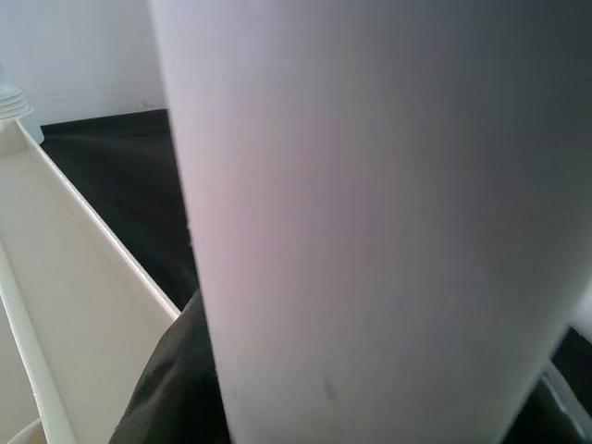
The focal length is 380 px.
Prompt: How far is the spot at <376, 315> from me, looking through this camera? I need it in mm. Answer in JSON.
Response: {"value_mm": 61}

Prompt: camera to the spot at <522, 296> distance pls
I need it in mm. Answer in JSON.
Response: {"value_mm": 61}

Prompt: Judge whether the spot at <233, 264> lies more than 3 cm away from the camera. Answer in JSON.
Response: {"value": true}

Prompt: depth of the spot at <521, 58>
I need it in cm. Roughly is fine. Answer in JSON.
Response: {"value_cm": 5}

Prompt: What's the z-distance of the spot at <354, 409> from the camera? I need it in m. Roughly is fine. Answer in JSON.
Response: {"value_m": 0.07}

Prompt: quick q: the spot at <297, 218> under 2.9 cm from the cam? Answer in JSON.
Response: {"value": false}

